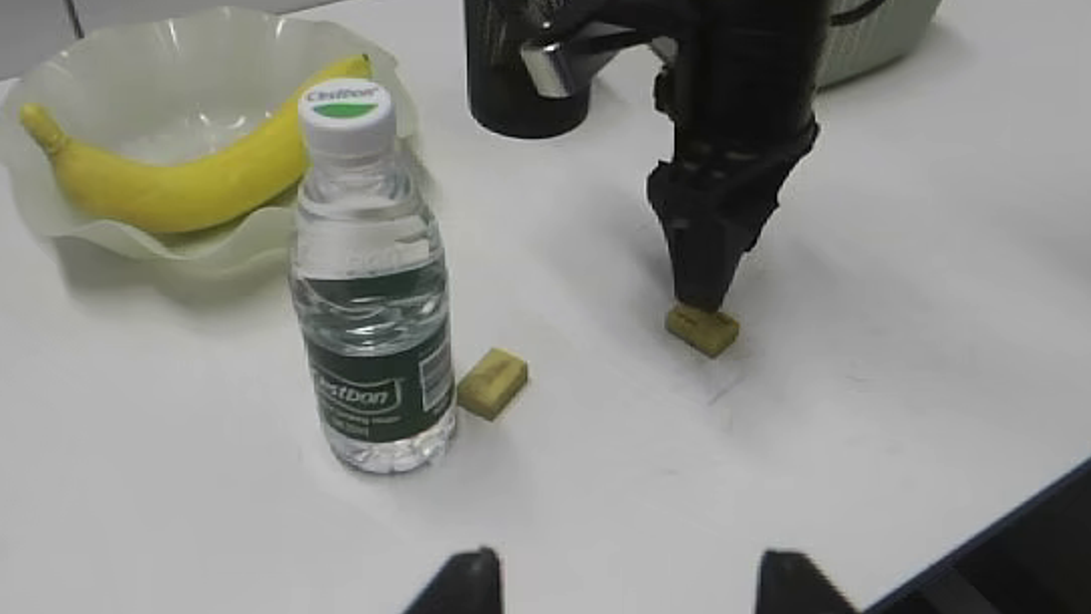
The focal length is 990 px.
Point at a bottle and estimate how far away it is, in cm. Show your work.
Location: (371, 292)
Opposite edges: (289, 283), (446, 268)
Apparent span = sqrt((446 - 289)^2 + (283 - 268)^2) = 158 px
Actual span ≈ 5.7 cm
Depth = focal length * actual span / apparent span = 990 * 5.7 / 158 = 35.7 cm
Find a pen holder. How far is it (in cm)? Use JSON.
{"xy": [494, 79], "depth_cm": 59.4}
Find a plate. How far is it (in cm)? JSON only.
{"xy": [111, 240], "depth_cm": 48.0}
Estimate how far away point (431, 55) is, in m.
0.679
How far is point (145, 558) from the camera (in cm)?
39.7
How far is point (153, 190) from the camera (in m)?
0.491
